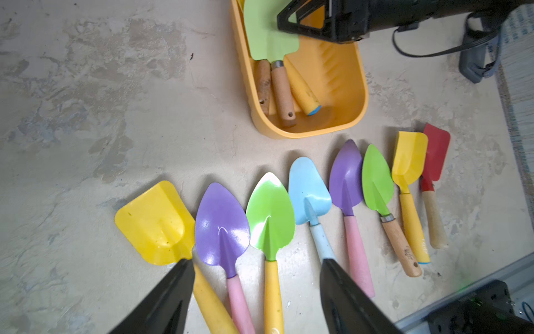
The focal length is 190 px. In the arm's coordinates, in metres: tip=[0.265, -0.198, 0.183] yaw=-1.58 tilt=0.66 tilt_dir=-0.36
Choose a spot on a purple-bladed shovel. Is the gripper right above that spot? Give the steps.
Purple-bladed shovel: pixel (221, 226)
Spot straight below the gripper: (226, 221)
Gap right in the picture ≈ -0.006 m
Gap up in the picture ≈ -0.005 m
Picture right, in the arm's axes = (cos(yaw), sin(yaw)) = (cos(-1.58), sin(-1.58)) = (-0.009, -1.000)
Picture up, in the arm's axes = (-sin(yaw), cos(yaw)) = (1.000, -0.009)
Move = gap right * picture right + gap up * picture up = -0.006 * (-0.009, -1.000) + (-0.005) * (1.000, -0.009) = (-0.005, 0.006) m
New position = tip + move = (0.265, -0.198) + (-0.005, 0.006) = (0.260, -0.192) m
Distance to move = sqrt((-0.005)^2 + 0.006^2) = 0.008 m
Lined up (within 0.02 m)? 0.008 < 0.02, so yes
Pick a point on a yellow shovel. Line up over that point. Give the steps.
Yellow shovel: pixel (412, 142)
Spot straight below the gripper: (226, 221)
Gap right in the picture ≈ 0.312 m
Gap up in the picture ≈ 0.115 m
Picture right, in the arm's axes = (cos(yaw), sin(yaw)) = (cos(-1.58), sin(-1.58)) = (-0.009, -1.000)
Picture up, in the arm's axes = (-sin(yaw), cos(yaw)) = (1.000, -0.009)
Move = gap right * picture right + gap up * picture up = 0.312 * (-0.009, -1.000) + 0.115 * (1.000, -0.009) = (0.112, -0.313) m
New position = tip + move = (0.265, -0.198) + (0.112, -0.313) = (0.377, -0.511) m
Distance to move = sqrt(0.112^2 + (-0.313)^2) = 0.332 m
Lined up already (within 0.02 m)? 0.332 >= 0.02, so no
